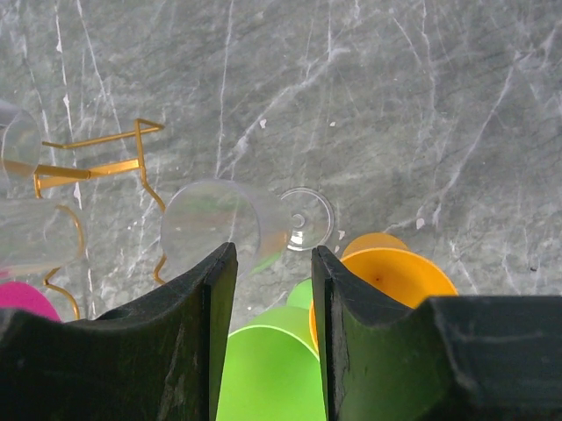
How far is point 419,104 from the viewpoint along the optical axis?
33.9cm

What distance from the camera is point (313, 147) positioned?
0.365 metres

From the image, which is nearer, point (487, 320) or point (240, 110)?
point (487, 320)

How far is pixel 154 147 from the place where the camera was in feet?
1.357

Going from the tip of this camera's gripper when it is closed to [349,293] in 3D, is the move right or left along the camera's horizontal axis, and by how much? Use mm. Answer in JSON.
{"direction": "right", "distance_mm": 19}

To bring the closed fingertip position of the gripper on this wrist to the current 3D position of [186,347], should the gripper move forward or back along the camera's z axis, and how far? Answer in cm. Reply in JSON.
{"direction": "back", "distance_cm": 7.2}

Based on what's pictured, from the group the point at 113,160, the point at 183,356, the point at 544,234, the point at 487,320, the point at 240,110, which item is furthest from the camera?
the point at 113,160

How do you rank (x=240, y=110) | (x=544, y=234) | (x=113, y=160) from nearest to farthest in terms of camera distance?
(x=544, y=234)
(x=240, y=110)
(x=113, y=160)

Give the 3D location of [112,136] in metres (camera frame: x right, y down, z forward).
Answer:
(-0.218, -0.090, 0.429)

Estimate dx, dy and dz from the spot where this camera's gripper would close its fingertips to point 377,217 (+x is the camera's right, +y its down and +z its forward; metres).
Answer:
(0.093, -0.007, 0.199)

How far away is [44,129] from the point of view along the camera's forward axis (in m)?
0.457

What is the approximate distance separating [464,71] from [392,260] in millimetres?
218

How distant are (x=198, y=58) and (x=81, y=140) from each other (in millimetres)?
190

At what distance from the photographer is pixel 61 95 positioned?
0.449 metres

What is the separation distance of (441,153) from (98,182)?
1.318ft

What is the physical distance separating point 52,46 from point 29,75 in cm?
5.2

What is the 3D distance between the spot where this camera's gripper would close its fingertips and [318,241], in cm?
21.8

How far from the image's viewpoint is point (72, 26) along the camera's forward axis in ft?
1.460

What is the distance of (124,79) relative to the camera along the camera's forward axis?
425 mm

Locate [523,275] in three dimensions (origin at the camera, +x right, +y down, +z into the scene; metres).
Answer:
(0.218, 0.063, 0.316)

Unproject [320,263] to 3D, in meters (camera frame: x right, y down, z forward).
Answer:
(0.011, 0.019, 0.117)

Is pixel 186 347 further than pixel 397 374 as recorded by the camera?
Yes

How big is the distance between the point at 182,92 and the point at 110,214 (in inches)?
6.92

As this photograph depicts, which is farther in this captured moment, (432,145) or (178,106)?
(178,106)

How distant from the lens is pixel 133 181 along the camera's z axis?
421 millimetres

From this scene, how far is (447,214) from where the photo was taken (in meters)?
0.332

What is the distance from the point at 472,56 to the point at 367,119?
0.113 m
